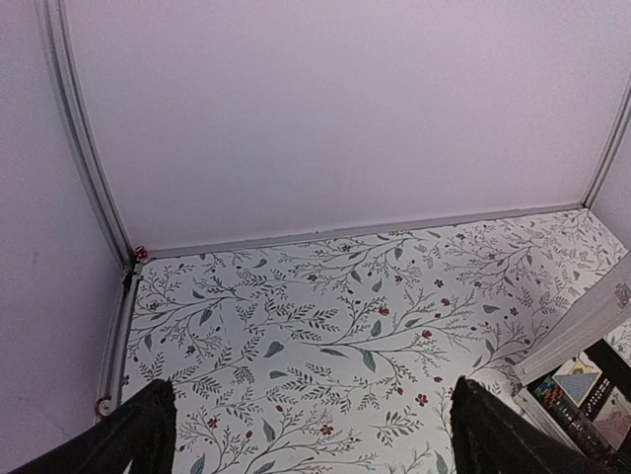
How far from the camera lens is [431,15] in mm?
417

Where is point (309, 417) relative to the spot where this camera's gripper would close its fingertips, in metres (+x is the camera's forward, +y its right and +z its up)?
(0.274, -0.005, -0.172)

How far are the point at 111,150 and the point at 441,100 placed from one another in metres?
0.552

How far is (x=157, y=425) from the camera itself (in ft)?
0.259

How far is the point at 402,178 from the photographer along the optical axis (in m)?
0.606

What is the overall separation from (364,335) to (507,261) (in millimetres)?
336

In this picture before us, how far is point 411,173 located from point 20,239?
2.041 ft

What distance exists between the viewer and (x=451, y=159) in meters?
0.597

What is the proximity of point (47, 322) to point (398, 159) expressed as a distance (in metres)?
0.601

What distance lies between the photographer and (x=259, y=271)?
550mm

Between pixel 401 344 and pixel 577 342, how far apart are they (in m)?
0.242

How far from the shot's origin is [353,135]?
53.4 cm

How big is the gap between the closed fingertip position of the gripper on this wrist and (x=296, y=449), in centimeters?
31.4

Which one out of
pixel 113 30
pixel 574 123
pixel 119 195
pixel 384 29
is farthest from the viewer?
pixel 574 123

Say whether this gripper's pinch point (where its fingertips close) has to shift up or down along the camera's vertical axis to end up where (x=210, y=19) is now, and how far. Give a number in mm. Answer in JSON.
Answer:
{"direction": "up", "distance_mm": 338}

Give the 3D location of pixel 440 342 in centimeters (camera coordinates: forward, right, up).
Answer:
(44.8, 18.6, -15.9)

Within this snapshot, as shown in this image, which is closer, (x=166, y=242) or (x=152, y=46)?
(x=152, y=46)

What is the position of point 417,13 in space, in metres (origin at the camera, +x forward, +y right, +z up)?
(0.414, 0.157, 0.328)

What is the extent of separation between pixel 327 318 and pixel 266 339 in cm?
9.4

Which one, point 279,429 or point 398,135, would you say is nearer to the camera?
point 279,429

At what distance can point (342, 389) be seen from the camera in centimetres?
39.7

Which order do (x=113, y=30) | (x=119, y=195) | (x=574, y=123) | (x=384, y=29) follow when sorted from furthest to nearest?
(x=574, y=123)
(x=119, y=195)
(x=384, y=29)
(x=113, y=30)

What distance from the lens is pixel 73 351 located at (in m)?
0.367

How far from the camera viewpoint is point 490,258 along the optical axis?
0.581 metres

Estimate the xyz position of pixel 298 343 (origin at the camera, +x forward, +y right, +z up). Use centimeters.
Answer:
(44.9, -2.0, -15.3)

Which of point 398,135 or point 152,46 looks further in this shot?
point 398,135

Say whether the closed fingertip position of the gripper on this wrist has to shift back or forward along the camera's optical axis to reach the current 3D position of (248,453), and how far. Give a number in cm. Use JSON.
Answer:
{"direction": "forward", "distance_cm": 23.4}
